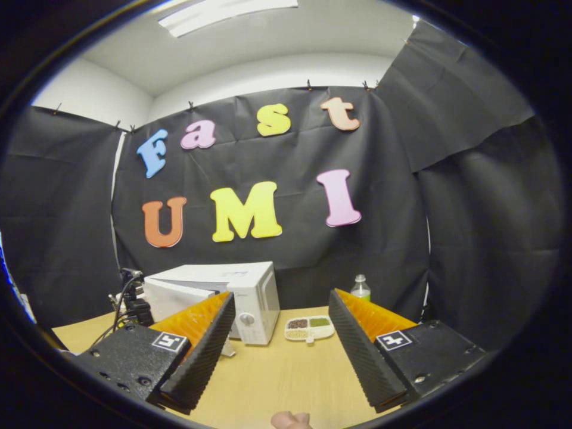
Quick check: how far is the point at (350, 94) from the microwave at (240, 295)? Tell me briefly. I get 132.3 centimetres.
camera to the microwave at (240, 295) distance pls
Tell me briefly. Maybe 45.7 centimetres.
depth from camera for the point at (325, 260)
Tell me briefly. It's roughly 85.1 centimetres from the lens.
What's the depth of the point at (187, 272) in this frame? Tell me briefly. 62.8 centimetres.
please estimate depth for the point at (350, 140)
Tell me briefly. I'd estimate 90.5 centimetres.
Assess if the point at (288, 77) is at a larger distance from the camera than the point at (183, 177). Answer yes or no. yes
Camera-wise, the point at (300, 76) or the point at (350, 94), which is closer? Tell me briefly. I'd say the point at (350, 94).
